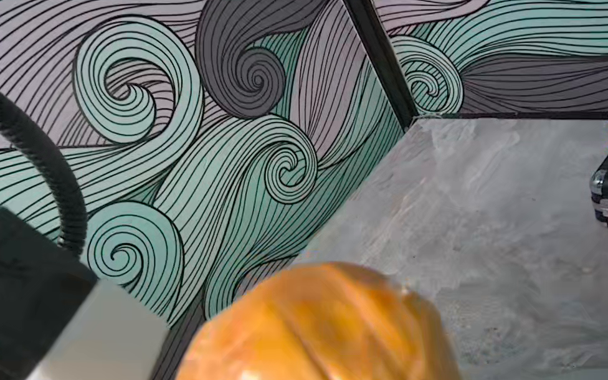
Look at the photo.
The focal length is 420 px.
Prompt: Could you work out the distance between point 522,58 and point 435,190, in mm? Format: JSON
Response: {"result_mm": 203}

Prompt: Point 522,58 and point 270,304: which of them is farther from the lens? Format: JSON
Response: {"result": "point 522,58"}

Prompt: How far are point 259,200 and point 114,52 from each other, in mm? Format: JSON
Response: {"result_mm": 296}

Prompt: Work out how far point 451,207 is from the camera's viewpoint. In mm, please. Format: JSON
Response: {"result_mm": 572}

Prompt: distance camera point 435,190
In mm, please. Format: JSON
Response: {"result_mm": 618}

